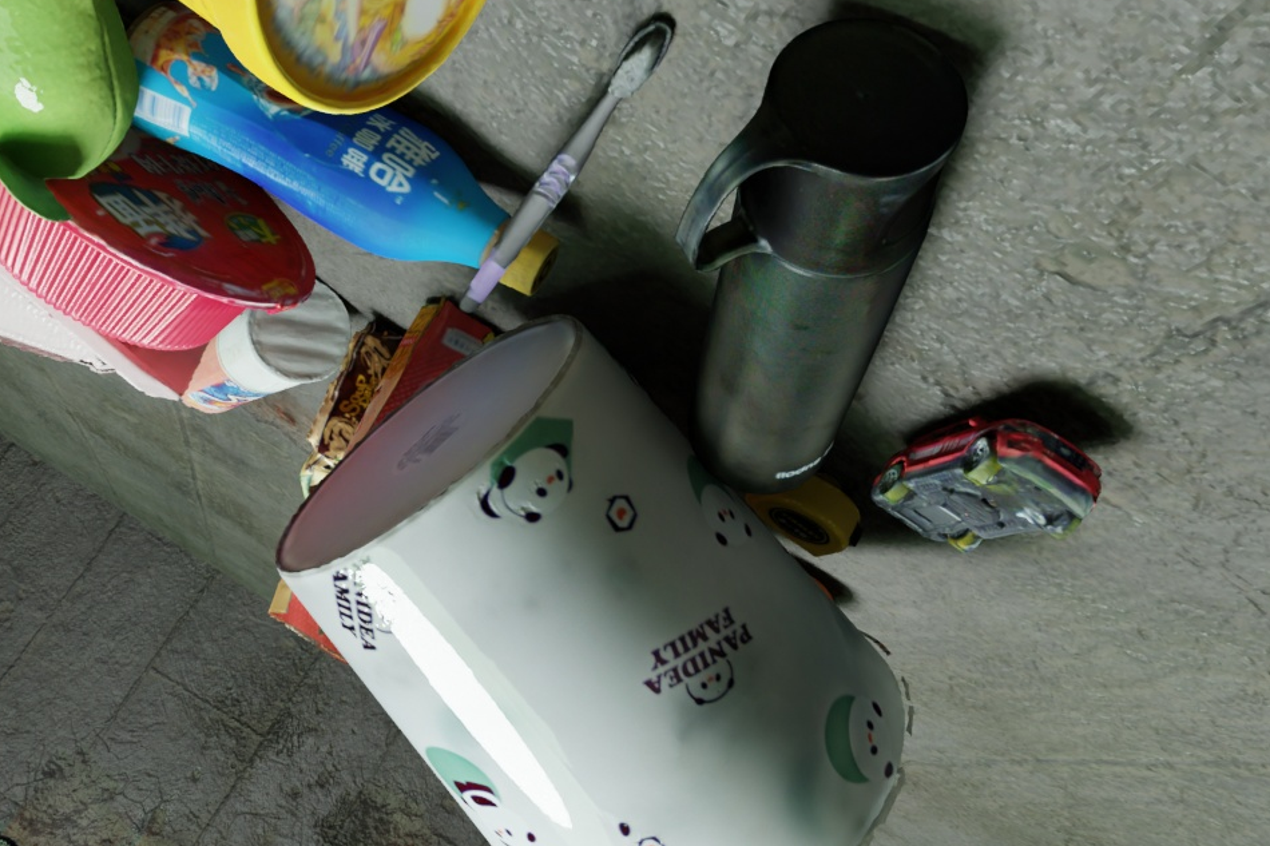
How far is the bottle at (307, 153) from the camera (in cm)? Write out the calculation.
Opposite edges: (132, 51), (553, 262)
True size parallel to the image plane: about 21.9 cm
Size in pixels = sqrt((553 - 132)^2 + (262 - 51)^2) = 471 px
Focal length: about 1230 px
Depth = focal length * true size / size in pixels = 1230 * 21.9 / 471 = 57.2 cm
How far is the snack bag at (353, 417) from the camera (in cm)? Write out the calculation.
Opposite edges: (445, 298), (290, 630)
True size parallel to the image plane: about 21.4 cm
Size in pixels = sqrt((445 - 290)^2 + (630 - 298)^2) = 366 px
Depth = focal length * true size / size in pixels = 1230 * 21.4 / 366 = 71.9 cm
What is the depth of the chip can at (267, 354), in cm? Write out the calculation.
Opposite edges: (181, 397), (353, 324)
True size parallel to the image plane: about 13.5 cm
Size in pixels = sqrt((353 - 181)^2 + (397 - 324)^2) = 187 px
Depth = focal length * true size / size in pixels = 1230 * 13.5 / 187 = 88.8 cm
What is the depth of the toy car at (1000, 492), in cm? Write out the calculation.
Opposite edges: (872, 501), (1094, 462)
True size parallel to the image plane: about 9.7 cm
Size in pixels = sqrt((1094 - 872)^2 + (501 - 462)^2) = 225 px
Depth = focal length * true size / size in pixels = 1230 * 9.7 / 225 = 53.0 cm
